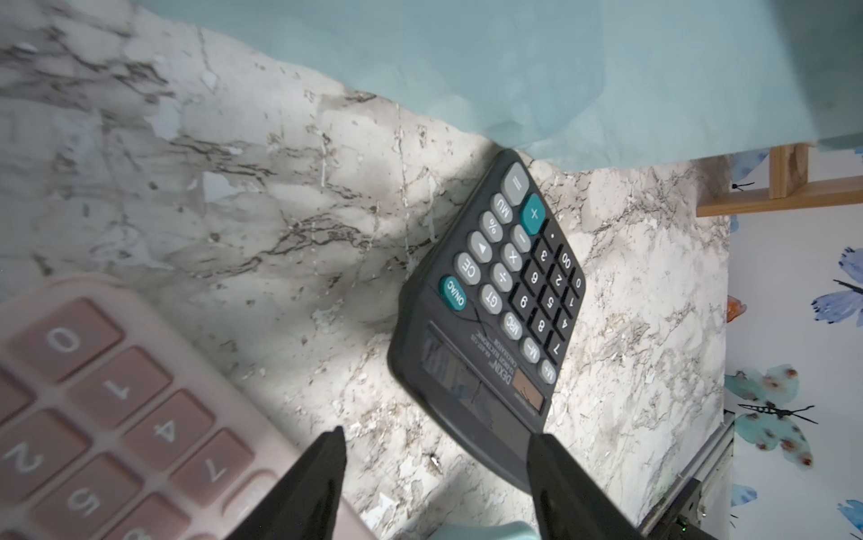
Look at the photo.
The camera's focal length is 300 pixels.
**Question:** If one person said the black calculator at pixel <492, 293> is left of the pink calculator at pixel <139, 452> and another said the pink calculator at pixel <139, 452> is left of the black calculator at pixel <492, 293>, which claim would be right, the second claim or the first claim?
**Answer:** the second claim

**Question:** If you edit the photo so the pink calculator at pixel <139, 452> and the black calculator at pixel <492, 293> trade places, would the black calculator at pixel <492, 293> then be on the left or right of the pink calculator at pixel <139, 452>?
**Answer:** left

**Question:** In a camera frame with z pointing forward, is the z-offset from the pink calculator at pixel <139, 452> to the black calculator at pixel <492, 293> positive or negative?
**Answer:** positive

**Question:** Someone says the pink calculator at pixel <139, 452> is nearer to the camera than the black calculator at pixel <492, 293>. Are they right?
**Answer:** yes

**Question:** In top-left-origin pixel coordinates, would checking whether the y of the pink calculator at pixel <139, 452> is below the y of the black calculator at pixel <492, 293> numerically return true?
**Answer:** no

